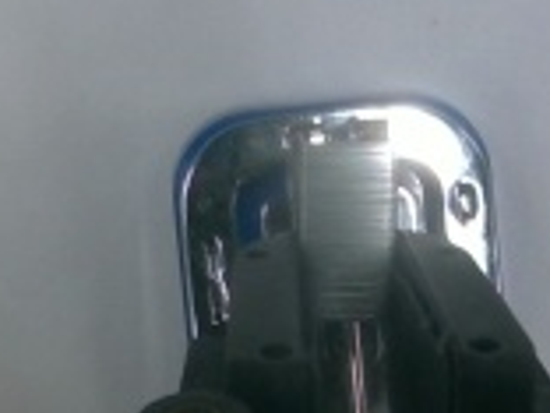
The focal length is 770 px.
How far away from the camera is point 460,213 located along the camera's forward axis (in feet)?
0.462

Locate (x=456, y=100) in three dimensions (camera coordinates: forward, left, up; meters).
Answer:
(0.147, -0.034, 0.020)

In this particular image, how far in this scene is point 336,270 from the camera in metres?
0.098

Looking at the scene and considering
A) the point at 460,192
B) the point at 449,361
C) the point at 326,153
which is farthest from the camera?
the point at 460,192

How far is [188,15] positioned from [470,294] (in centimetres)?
8.8

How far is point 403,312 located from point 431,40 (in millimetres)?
74

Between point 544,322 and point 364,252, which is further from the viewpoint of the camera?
point 544,322

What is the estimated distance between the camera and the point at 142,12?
0.149 metres

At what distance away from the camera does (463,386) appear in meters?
0.073

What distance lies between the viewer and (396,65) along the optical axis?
147 mm

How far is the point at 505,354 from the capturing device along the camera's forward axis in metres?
0.073

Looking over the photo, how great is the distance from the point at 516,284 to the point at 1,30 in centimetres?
11.0

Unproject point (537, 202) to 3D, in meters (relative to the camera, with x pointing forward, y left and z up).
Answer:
(0.146, -0.050, 0.001)

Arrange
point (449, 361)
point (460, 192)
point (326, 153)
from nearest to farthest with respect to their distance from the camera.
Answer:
1. point (449, 361)
2. point (326, 153)
3. point (460, 192)

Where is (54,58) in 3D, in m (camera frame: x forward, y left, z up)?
(0.149, 0.042, 0.028)

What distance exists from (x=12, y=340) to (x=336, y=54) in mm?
83

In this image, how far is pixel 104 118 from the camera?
14.9 cm

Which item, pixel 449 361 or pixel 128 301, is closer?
pixel 449 361

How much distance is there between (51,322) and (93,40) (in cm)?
5.5

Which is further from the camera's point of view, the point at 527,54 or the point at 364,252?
the point at 527,54

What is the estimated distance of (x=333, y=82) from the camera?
147 mm

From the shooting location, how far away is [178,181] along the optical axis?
0.471ft

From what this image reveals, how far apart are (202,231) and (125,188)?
0.019 metres
